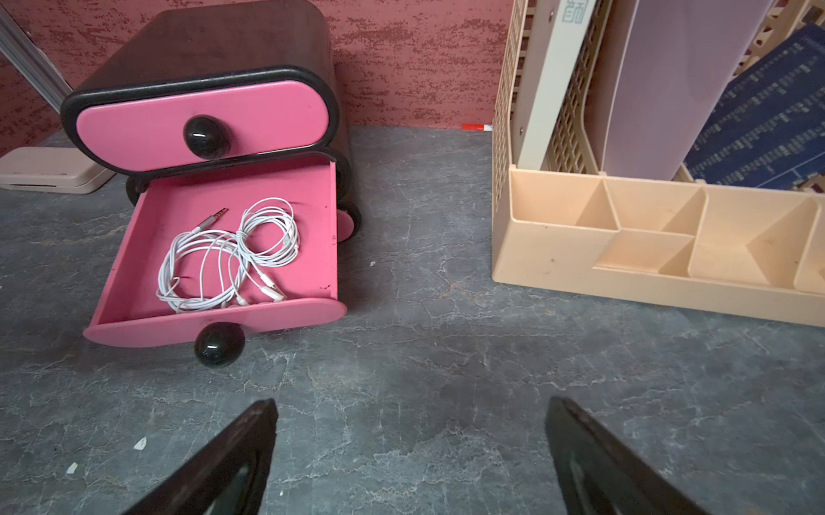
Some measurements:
Suppose you trimmed away the left half of the picture. Would most of the round black knob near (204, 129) remain?
Answer:
no
To tow the round black knob toward the nearer side edge of the picture, do you pull it left?
Answer:
yes
